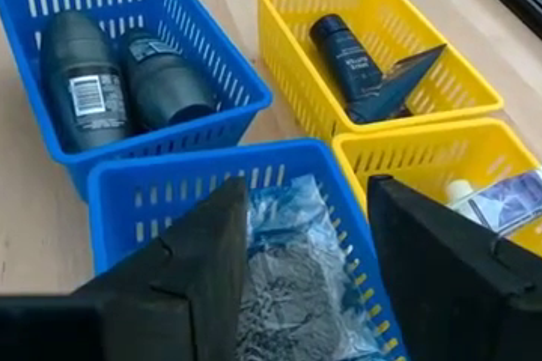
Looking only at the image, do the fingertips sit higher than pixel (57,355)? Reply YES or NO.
YES

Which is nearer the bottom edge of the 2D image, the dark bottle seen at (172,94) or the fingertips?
the fingertips

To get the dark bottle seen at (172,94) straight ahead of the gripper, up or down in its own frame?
down

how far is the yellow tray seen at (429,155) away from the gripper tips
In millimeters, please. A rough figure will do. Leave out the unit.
190

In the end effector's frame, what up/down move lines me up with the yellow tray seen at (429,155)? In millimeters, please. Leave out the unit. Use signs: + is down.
66

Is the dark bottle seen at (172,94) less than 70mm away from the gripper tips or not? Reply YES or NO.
NO

